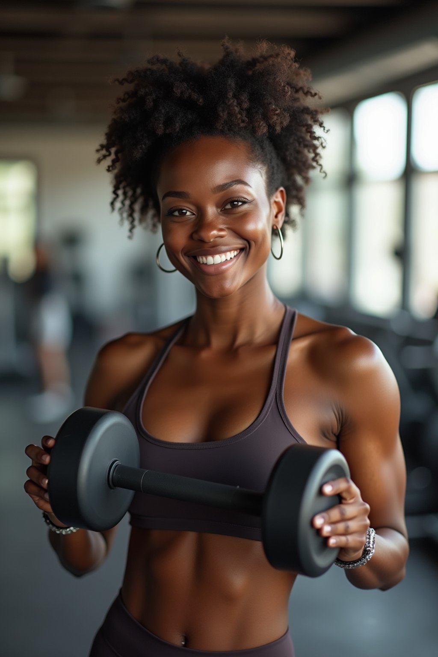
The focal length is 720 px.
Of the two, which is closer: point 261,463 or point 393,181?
point 261,463

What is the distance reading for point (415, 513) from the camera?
3160 mm

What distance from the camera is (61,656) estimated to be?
2.27 m

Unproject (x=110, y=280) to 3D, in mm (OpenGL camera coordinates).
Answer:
(-1434, 634, -9438)

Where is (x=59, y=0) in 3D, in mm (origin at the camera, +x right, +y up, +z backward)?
(-866, 1780, -3885)

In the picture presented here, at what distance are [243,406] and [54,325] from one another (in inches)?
171

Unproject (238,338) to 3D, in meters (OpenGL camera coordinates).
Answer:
(0.03, -0.02, -1.18)

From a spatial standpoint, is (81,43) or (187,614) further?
(81,43)

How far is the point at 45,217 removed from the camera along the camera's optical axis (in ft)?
30.2

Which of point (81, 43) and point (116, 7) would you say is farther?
point (81, 43)

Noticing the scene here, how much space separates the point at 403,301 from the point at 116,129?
156 inches

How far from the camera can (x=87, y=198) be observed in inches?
367

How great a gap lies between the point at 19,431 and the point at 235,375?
376cm

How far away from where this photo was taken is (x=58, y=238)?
30.3ft

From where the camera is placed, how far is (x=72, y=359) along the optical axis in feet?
23.4

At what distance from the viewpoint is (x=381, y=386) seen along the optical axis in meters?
1.02

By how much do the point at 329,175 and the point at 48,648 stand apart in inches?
193

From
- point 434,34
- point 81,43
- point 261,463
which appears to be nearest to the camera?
point 261,463

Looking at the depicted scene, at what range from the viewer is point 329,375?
3.40ft

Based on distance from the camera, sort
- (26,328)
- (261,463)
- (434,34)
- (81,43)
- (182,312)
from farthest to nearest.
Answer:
(182,312), (26,328), (81,43), (434,34), (261,463)

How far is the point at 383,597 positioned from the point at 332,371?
1.94m

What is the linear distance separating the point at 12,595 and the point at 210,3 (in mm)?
3065

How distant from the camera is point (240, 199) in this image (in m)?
1.05
